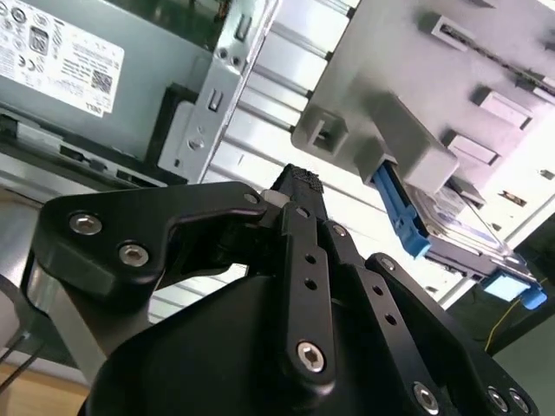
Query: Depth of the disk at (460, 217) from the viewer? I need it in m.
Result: 0.285 metres
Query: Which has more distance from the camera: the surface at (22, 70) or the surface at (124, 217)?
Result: The surface at (22, 70)
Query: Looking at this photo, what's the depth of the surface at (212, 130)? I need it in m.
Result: 0.186 metres
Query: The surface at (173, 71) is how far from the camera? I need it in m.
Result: 0.183 metres
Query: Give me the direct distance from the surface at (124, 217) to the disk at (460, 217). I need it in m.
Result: 0.280 metres
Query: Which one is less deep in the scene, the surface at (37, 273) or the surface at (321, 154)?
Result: The surface at (37, 273)
